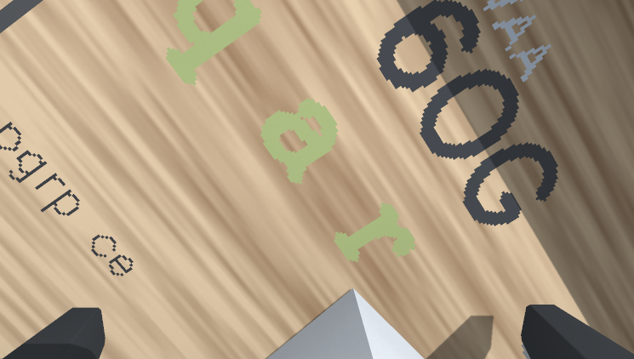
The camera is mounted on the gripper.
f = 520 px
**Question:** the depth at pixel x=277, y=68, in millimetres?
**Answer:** 104 millimetres

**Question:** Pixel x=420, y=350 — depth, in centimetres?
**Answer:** 12.7 centimetres

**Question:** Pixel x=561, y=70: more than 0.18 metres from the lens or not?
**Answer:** no

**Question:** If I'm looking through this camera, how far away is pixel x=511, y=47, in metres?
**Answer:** 0.107 metres

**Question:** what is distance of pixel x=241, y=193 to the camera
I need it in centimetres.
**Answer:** 11.2 centimetres

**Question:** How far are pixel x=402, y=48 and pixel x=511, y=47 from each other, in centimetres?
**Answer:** 2.2 centimetres

